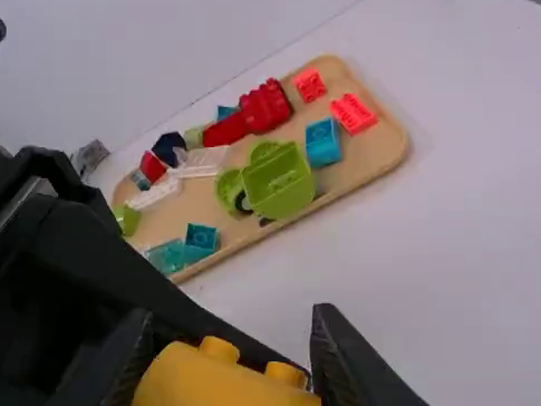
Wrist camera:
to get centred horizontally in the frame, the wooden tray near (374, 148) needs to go left.
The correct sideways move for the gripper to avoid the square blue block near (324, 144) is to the left.
